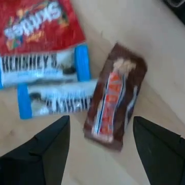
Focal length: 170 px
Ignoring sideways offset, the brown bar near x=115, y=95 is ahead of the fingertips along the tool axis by 4.1 cm.
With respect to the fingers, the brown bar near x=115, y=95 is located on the right.
